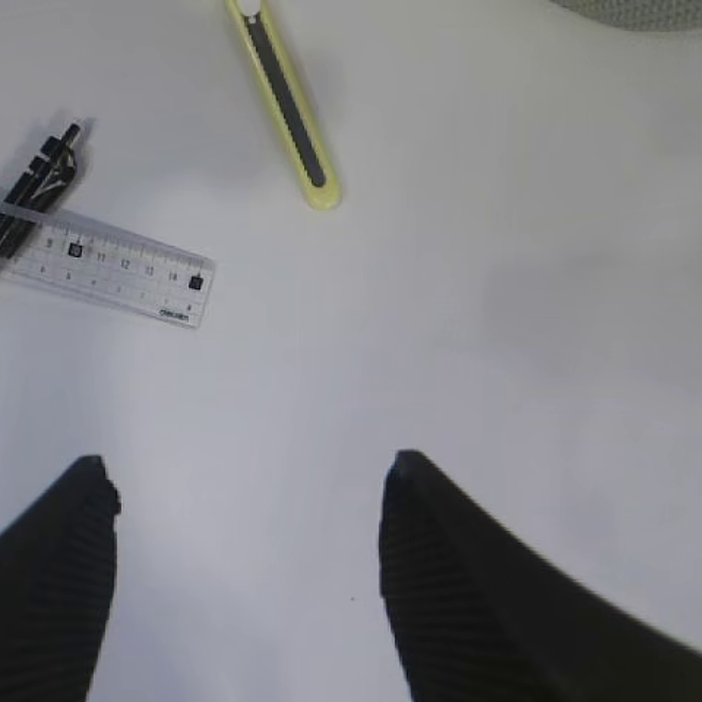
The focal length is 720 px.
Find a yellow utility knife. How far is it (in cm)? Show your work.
Position in the image: (280, 84)
Endpoints: (268, 109), (303, 94)
Size in pixels = sqrt((303 - 268)^2 + (109 - 94)^2) = 38 px
Actual size: about 1.5 cm
Depth = focal length * actual size / size in pixels = 720 * 1.5 / 38 = 28.4 cm
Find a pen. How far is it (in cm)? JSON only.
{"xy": [48, 176], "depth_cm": 27.7}
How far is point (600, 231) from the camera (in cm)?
32.0
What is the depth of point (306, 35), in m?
0.294
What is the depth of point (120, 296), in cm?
29.2
